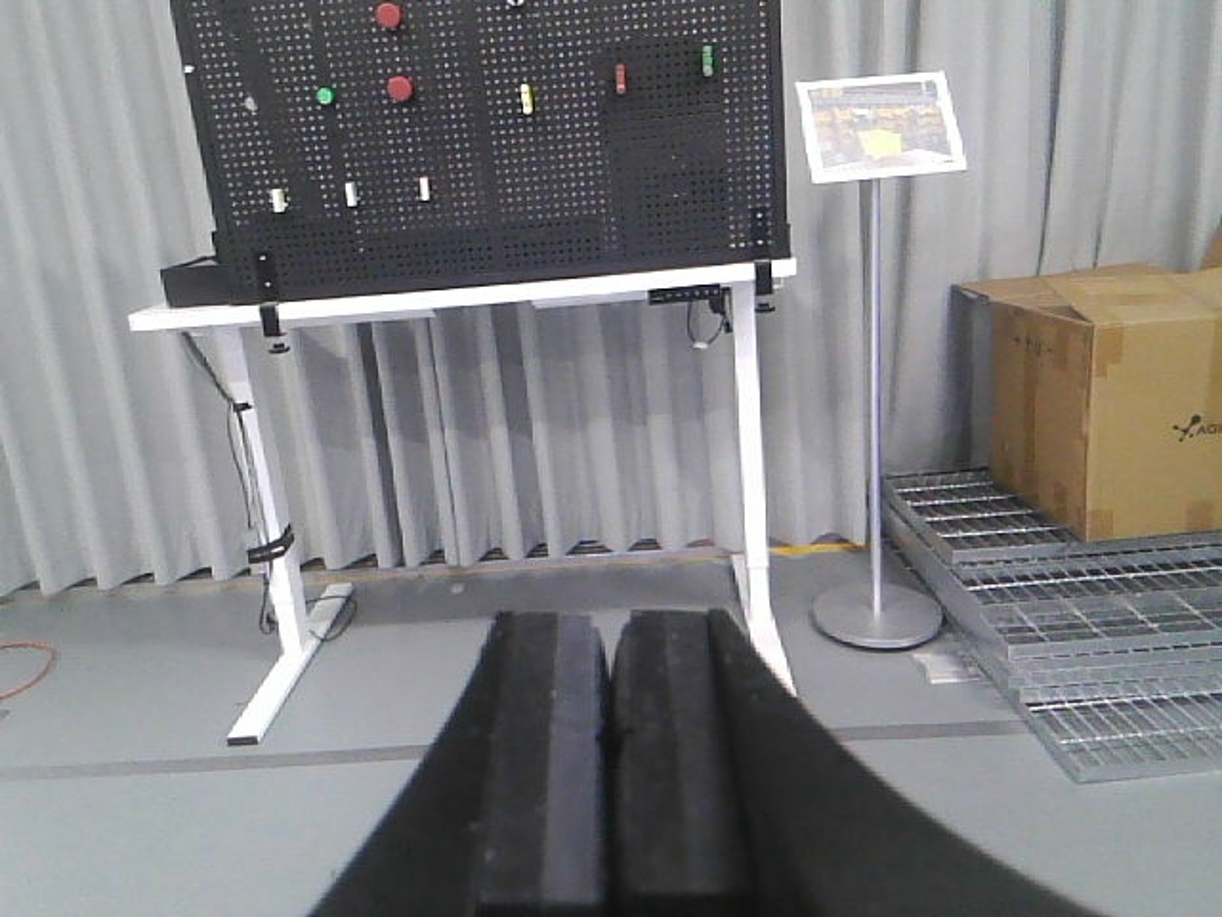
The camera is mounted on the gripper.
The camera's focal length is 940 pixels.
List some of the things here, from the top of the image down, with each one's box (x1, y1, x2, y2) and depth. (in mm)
- black pegboard: [172, 0, 789, 302], 1593 mm
- metal sign stand: [811, 180, 941, 650], 2076 mm
- brown cardboard box: [968, 266, 1222, 541], 1818 mm
- metal wire rack: [886, 470, 1222, 781], 1698 mm

